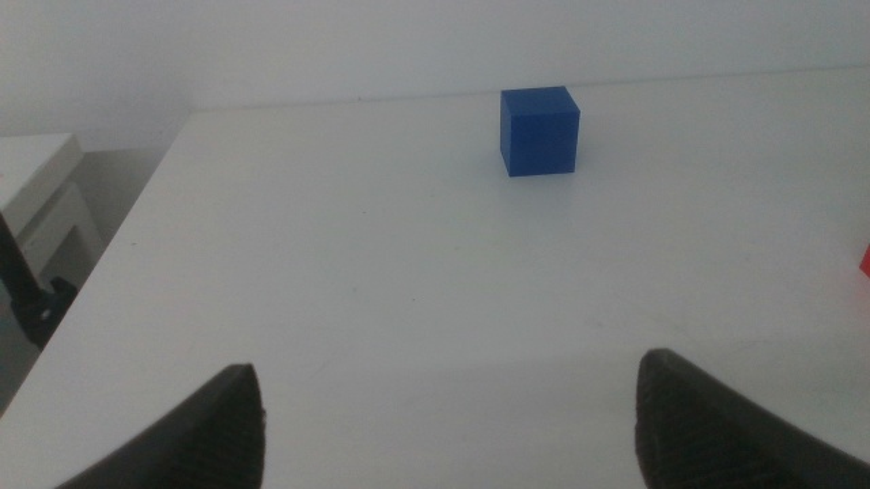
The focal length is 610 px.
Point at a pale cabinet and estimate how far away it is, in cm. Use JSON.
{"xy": [33, 190], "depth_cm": 52.0}
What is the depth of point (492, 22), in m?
0.576
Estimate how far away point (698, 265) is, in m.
0.373
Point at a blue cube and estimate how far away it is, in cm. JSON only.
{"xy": [540, 132], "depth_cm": 44.4}
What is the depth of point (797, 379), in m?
0.297
